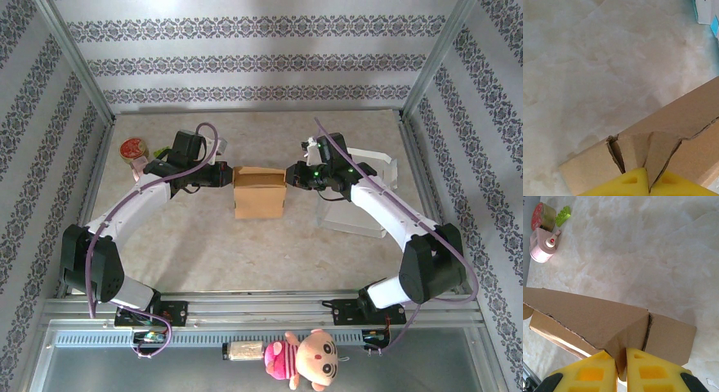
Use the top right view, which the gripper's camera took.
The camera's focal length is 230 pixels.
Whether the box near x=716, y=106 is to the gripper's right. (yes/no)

yes

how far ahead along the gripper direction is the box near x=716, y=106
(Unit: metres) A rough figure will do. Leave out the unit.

0.03

